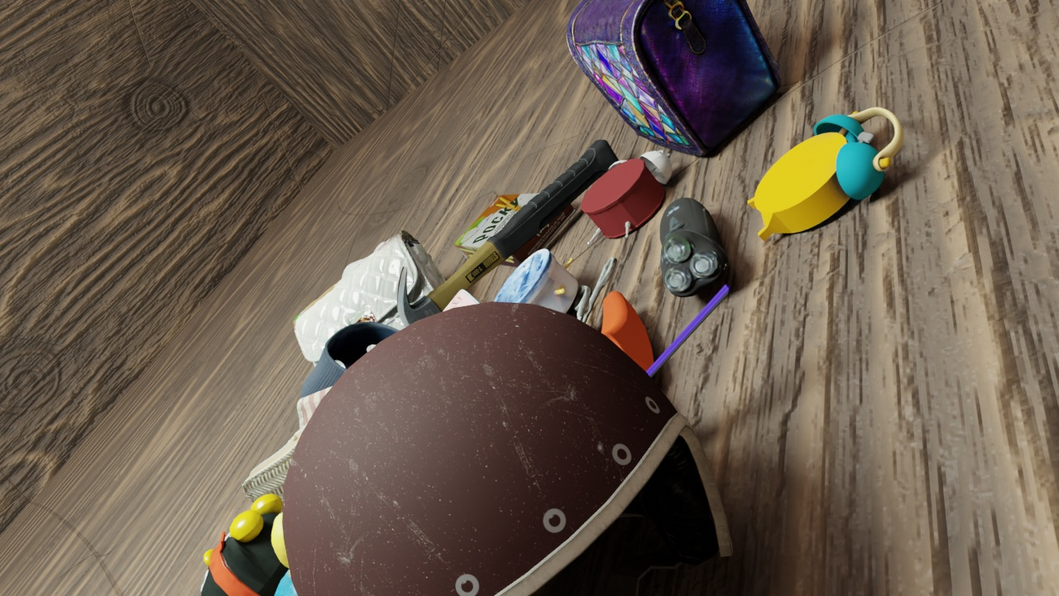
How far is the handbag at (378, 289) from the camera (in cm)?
94.3
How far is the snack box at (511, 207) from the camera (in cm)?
101.5
